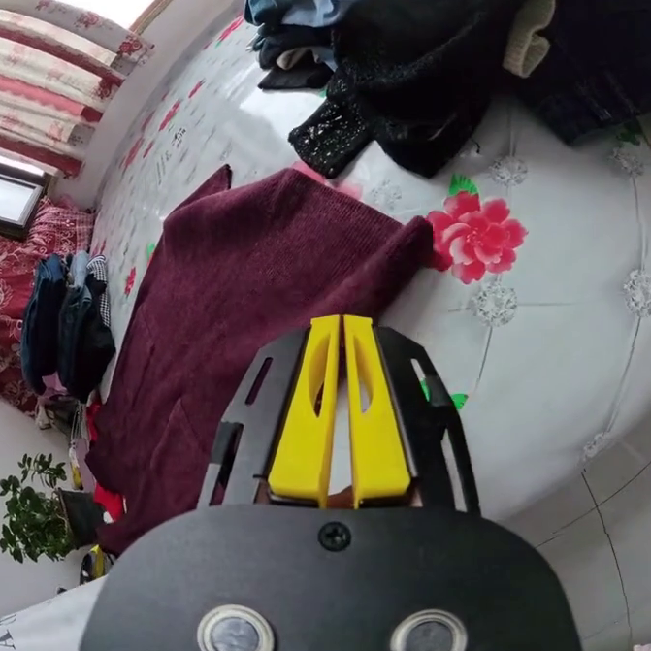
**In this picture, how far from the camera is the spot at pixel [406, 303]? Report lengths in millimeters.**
230 mm

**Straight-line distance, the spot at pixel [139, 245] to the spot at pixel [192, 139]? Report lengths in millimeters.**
331 mm

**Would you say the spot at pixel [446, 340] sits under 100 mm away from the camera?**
no

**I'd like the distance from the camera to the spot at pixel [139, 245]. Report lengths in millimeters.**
645 mm

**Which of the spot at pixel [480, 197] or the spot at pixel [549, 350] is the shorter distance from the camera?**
the spot at pixel [549, 350]

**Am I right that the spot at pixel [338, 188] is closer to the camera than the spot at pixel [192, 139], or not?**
yes

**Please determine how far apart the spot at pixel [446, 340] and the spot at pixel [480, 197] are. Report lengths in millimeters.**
130 mm

